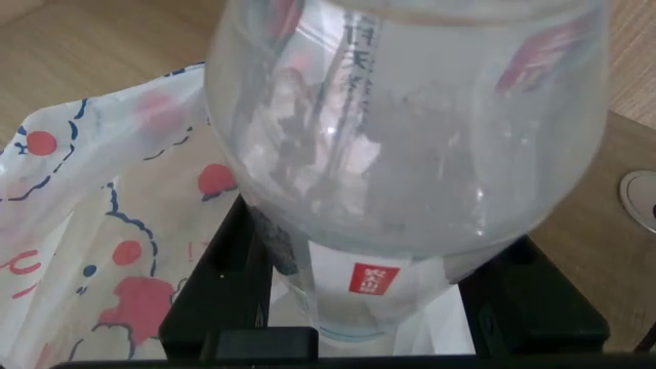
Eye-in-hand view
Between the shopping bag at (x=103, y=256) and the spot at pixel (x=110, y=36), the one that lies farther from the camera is the spot at pixel (x=110, y=36).
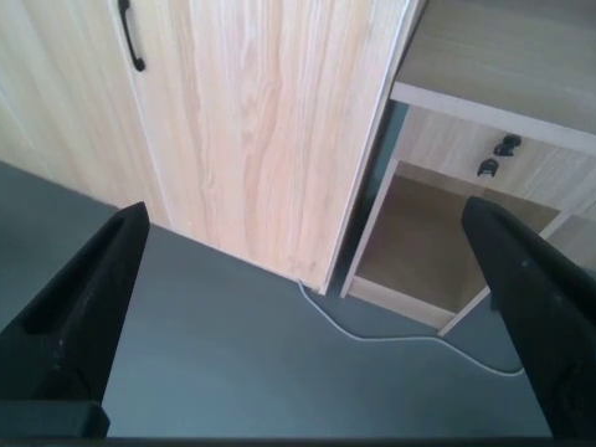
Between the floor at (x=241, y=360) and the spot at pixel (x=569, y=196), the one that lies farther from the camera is the floor at (x=241, y=360).
